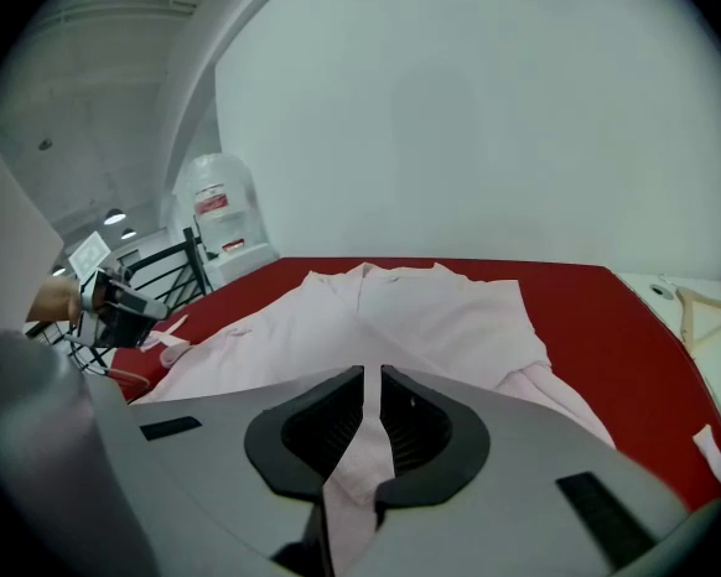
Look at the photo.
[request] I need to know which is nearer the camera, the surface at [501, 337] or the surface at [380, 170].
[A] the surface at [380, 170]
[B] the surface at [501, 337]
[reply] [B]
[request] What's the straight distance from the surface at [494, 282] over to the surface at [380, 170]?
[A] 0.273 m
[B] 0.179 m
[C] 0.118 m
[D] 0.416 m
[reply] [D]
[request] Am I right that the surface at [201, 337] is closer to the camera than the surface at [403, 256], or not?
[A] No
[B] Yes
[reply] [B]
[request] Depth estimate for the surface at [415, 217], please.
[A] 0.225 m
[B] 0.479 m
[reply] [B]
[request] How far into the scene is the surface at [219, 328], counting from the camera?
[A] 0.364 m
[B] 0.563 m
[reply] [A]
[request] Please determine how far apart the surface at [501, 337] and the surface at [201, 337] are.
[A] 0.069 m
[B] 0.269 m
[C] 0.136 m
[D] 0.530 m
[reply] [D]
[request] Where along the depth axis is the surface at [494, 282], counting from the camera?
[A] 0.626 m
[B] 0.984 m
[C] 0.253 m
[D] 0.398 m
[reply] [C]
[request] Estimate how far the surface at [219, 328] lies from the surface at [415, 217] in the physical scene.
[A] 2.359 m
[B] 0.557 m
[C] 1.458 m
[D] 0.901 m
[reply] [B]
